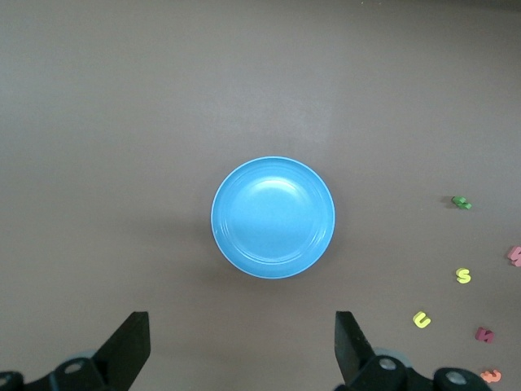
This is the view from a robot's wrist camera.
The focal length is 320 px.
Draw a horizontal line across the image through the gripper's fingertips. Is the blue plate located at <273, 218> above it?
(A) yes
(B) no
(A) yes

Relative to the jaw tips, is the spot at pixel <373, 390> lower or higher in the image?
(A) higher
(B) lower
(B) lower

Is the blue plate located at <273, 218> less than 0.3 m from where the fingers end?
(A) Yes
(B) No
(B) No

